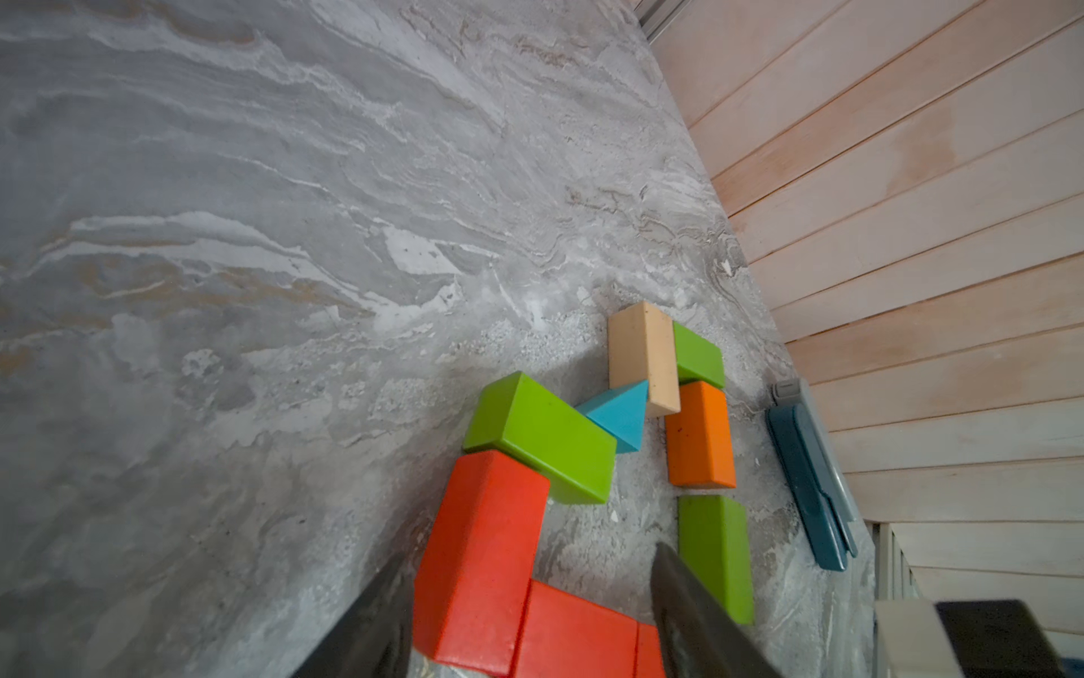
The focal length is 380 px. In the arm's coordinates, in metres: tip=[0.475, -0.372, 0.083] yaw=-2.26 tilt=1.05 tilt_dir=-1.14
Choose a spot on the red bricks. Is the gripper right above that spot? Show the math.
Red bricks: pixel (481, 551)
Going straight down, the gripper lands at: (470, 555)
Offset right in the image ≈ 0.003 m
Offset up in the image ≈ 0.001 m
Image right, in the arm's axes = (cos(yaw), sin(yaw)) = (cos(-2.26), sin(-2.26)) = (-0.636, -0.772)
Image up, in the arm's axes = (-sin(yaw), cos(yaw)) = (0.772, -0.636)
Move = offset right * image right + offset up * image up = 0.003 * (-0.636, -0.772) + 0.001 * (0.772, -0.636) = (-0.001, -0.003) m
New position = tip + move = (0.475, -0.372) + (-0.001, -0.003) = (0.474, -0.375) m
Distance to move = sqrt((-0.001)^2 + (-0.003)^2) = 0.003 m
Lined up (within 0.02 m)? 0.003 < 0.02, so yes
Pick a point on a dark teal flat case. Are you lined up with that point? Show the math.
Dark teal flat case: pixel (808, 473)
Going straight down, the gripper lands at: (470, 555)
Offset right in the image ≈ 0.350 m
Offset up in the image ≈ 0.050 m
Image right, in the arm's axes = (cos(yaw), sin(yaw)) = (cos(-2.26), sin(-2.26)) = (-0.636, -0.772)
Image up, in the arm's axes = (-sin(yaw), cos(yaw)) = (0.772, -0.636)
Move = offset right * image right + offset up * image up = 0.350 * (-0.636, -0.772) + 0.050 * (0.772, -0.636) = (-0.184, -0.302) m
New position = tip + move = (0.475, -0.372) + (-0.184, -0.302) = (0.291, -0.674) m
Distance to move = sqrt((-0.184)^2 + (-0.302)^2) = 0.354 m
Lined up (within 0.02 m)? 0.354 >= 0.02, so no
